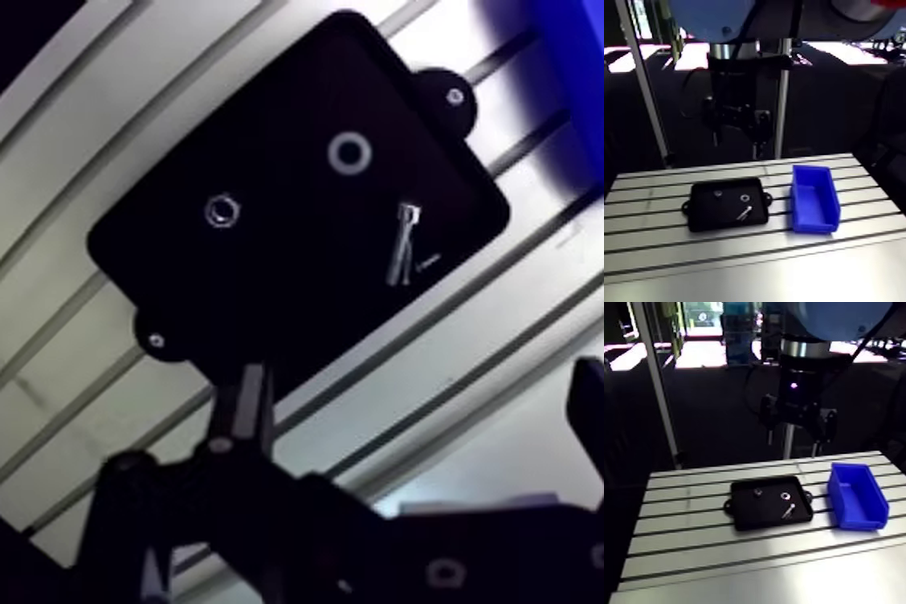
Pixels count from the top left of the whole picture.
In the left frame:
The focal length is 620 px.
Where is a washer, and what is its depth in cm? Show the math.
Pixel: (350, 151)
Opposite edges: (328, 154), (371, 154)
Span in the image = 371 - 328 = 43 px
Actual span ≈ 2.3 cm
Distance from the camera = focal length · actual span / span in the image = 620 · 2.3 / 43 = 33.2 cm
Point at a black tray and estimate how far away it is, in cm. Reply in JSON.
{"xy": [280, 297], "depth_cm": 35.3}
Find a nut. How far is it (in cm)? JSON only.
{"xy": [220, 209], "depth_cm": 33.3}
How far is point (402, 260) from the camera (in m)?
0.34
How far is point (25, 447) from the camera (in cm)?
41.3
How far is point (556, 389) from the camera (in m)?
0.38
